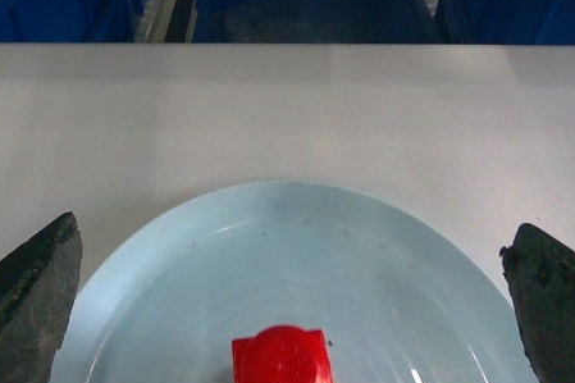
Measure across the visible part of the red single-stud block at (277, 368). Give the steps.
Actual size ≈ 2.8 cm
Edge pixels: (233, 368), (332, 368)
Size in pixels = 332 - 233 = 99 px
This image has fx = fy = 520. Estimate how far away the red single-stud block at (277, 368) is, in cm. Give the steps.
Depth = focal length * actual size / size in pixels = 520 * 2.8 / 99 = 14.7 cm
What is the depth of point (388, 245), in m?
0.225
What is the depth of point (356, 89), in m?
0.296
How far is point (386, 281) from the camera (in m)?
0.216
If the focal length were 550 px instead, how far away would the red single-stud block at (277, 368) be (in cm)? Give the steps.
Depth = focal length * actual size / size in pixels = 550 * 2.8 / 99 = 15.6 cm
